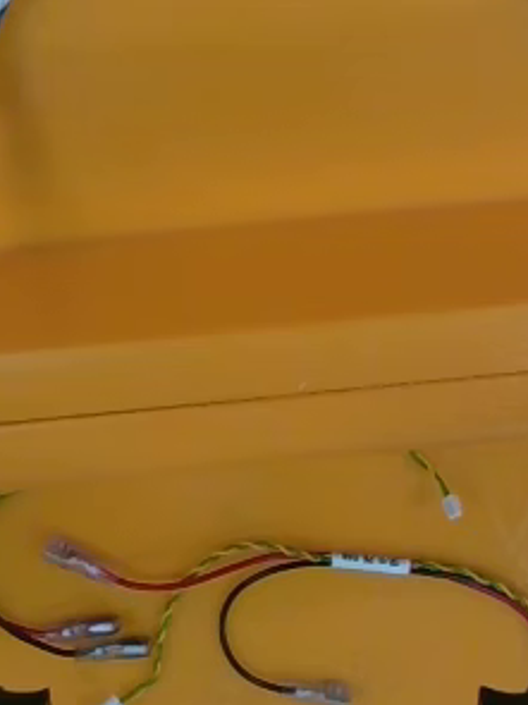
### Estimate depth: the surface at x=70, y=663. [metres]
0.297m

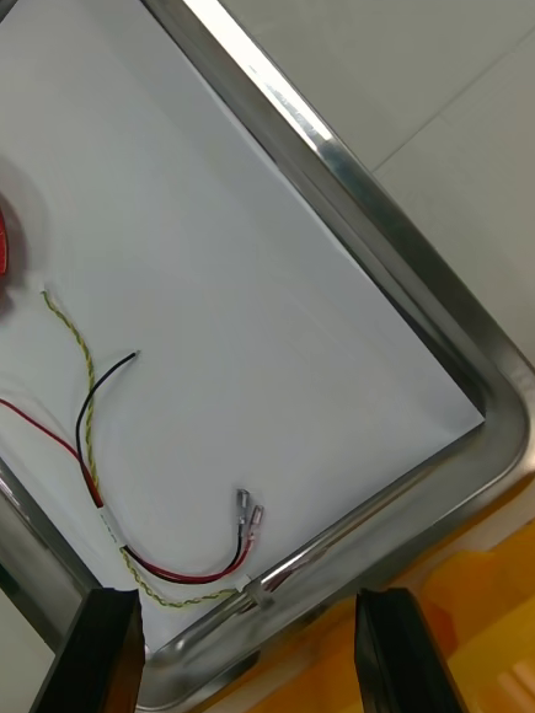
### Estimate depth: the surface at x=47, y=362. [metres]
0.248m

